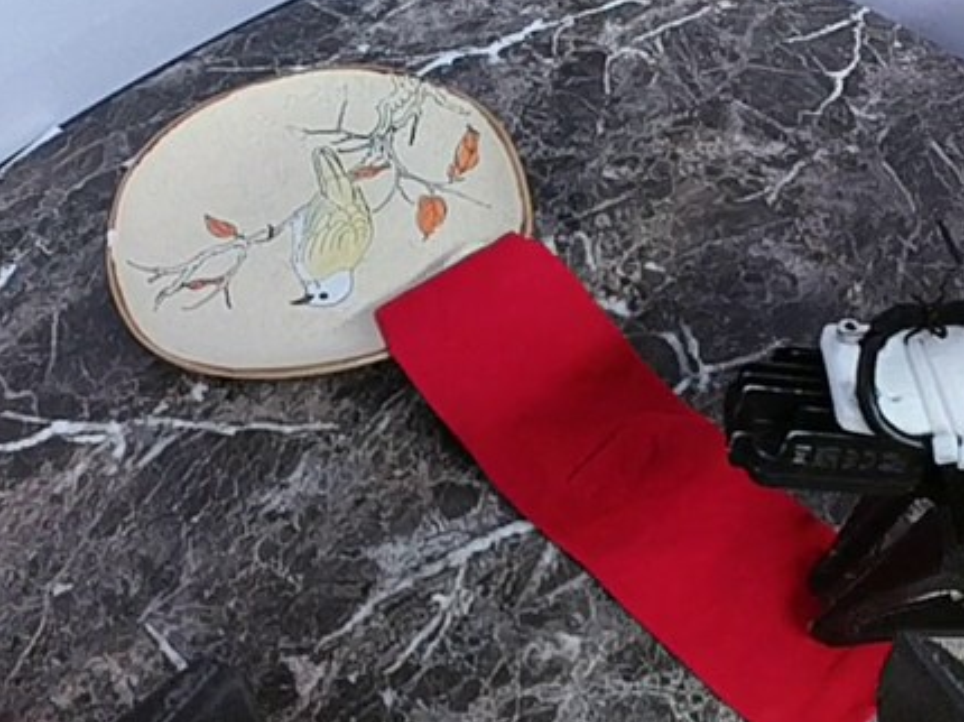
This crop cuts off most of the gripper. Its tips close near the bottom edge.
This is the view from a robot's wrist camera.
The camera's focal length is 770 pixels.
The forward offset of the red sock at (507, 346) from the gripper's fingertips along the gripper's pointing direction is 20.9cm.
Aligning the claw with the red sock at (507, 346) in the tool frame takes 1.9cm left and 5.8cm down.
